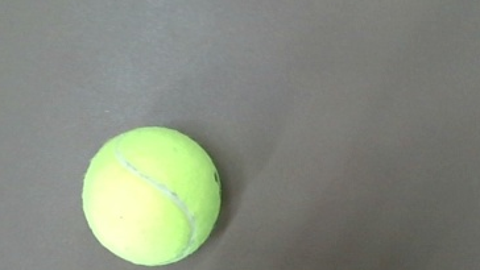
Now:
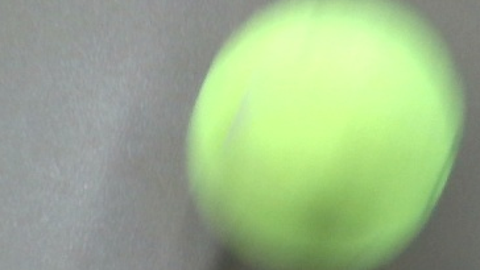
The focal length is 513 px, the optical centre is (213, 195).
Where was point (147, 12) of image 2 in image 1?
out of view
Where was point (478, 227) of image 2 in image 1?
out of view
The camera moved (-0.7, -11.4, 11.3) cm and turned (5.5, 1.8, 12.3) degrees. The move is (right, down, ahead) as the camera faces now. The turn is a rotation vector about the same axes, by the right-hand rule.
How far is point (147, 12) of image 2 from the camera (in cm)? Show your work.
Match in image 1: out of view, so can't triangulate
Depth by eye ~ 15.6 cm
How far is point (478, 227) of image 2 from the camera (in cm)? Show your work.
Match in image 1: out of view, so can't triangulate
Depth by eye ~ 15.7 cm
